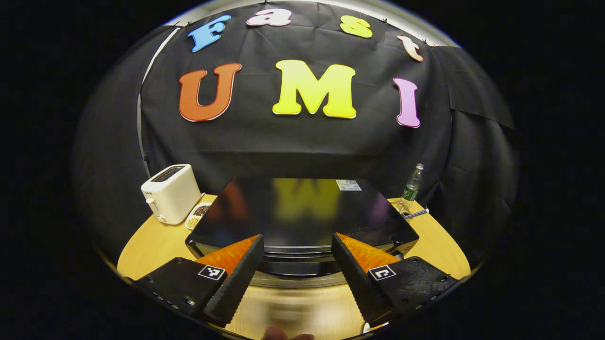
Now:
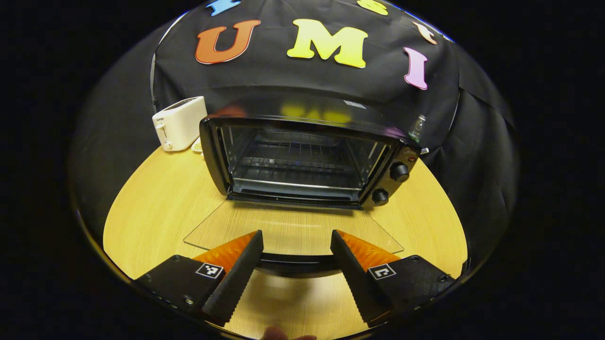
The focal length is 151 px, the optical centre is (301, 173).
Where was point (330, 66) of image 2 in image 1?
[319, 122]
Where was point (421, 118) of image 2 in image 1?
[419, 167]
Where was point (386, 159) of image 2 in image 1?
hidden
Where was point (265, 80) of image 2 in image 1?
[253, 144]
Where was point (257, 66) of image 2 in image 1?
[243, 128]
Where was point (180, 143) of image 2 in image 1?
[173, 218]
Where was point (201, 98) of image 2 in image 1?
[189, 167]
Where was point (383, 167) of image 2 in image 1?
hidden
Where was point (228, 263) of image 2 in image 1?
on the gripper
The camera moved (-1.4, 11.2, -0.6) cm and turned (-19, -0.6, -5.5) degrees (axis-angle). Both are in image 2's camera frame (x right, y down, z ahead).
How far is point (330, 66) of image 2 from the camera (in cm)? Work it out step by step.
In image 1: (319, 122)
Lens distortion: too large to triangulate
Depth ≈ 45.5 cm
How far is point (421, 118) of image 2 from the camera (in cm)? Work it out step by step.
In image 1: (419, 167)
Lens distortion: too large to triangulate
Depth ≈ 36.8 cm
